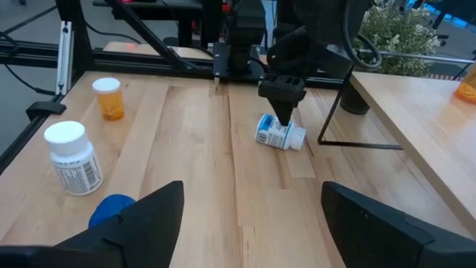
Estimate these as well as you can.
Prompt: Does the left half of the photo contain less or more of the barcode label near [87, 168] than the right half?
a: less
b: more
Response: b

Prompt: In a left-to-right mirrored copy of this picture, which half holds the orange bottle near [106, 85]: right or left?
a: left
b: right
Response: b

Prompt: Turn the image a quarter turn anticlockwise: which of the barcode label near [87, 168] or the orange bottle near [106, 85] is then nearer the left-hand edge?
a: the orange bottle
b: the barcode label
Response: a

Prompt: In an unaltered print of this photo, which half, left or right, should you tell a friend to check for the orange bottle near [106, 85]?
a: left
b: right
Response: a

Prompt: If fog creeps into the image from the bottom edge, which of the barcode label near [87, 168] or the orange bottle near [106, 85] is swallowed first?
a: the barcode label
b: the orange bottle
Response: a

